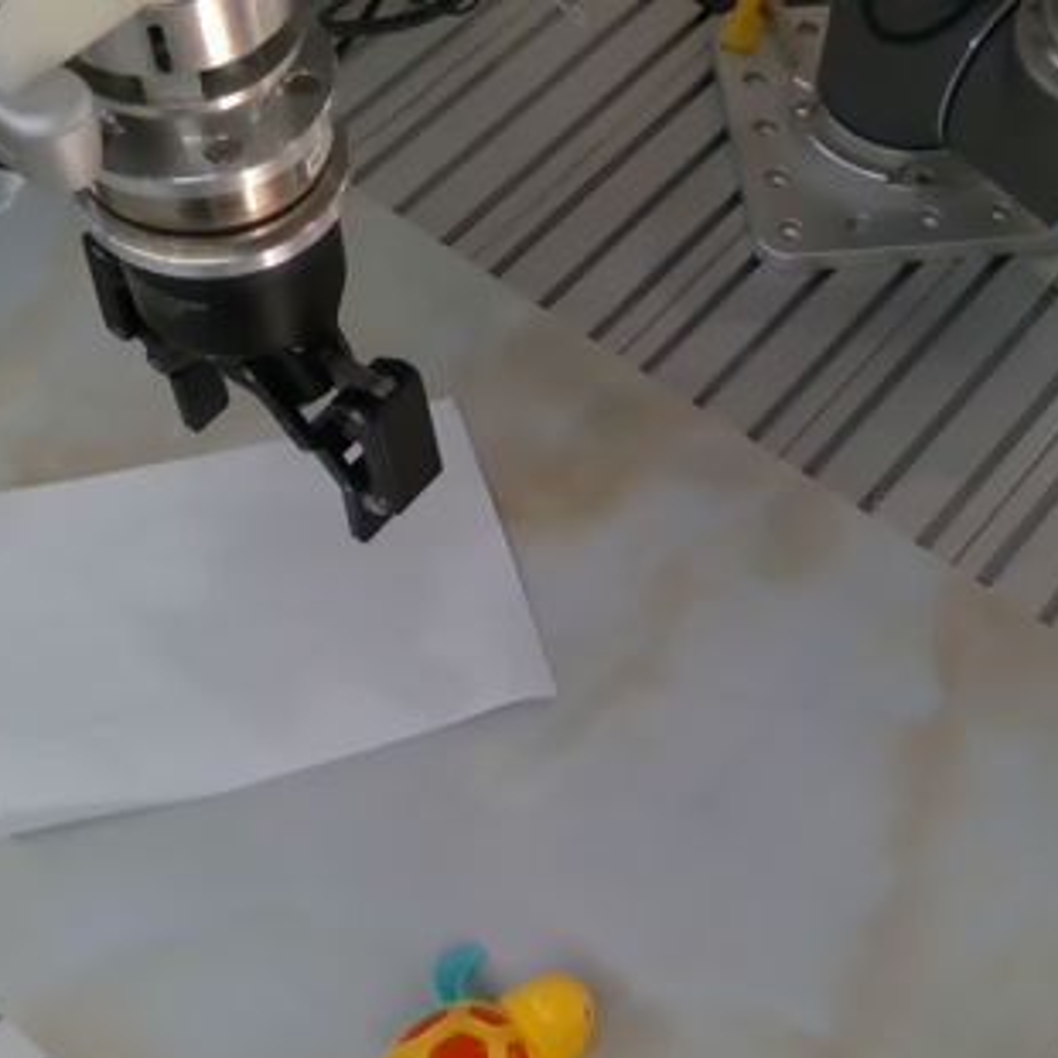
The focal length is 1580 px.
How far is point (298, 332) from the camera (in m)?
0.535
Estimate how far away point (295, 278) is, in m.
0.516
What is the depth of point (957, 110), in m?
0.915
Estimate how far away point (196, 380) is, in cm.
63.9
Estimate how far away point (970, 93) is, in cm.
90.3
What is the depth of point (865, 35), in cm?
94.0
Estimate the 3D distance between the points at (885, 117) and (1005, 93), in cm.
10.3
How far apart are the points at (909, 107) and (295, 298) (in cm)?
55.4
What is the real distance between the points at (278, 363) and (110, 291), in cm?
9.1
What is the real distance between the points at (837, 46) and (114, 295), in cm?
54.8
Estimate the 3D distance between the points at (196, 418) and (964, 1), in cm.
52.0
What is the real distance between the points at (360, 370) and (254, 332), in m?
0.041
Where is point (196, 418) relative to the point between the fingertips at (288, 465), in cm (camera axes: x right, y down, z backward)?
-3.9, -2.0, -0.4
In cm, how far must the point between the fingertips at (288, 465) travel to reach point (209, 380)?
4.7
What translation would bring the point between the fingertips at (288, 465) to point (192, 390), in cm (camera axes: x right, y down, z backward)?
-3.7, -3.0, 0.8
